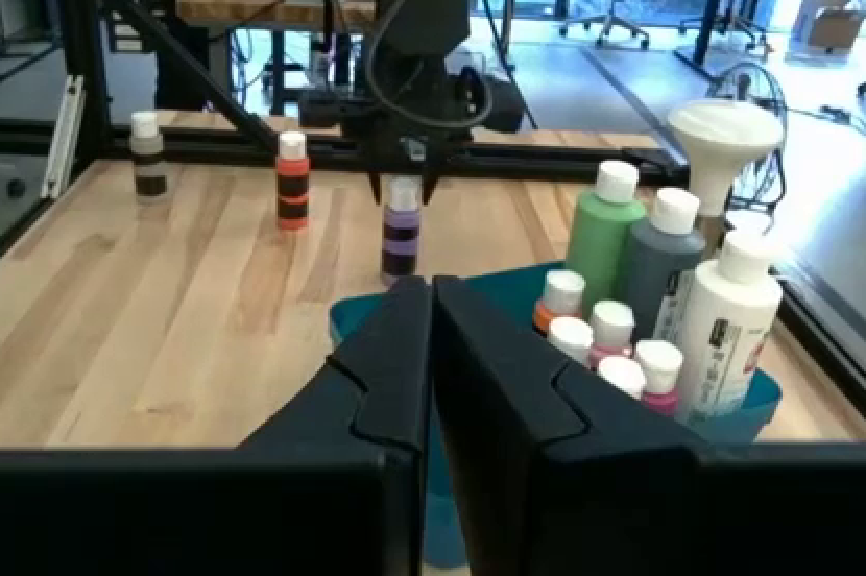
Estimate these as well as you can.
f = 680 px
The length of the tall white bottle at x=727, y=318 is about 5 in.
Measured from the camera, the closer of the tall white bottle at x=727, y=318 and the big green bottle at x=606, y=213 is the tall white bottle.
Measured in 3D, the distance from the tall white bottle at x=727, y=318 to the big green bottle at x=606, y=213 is 4 in.
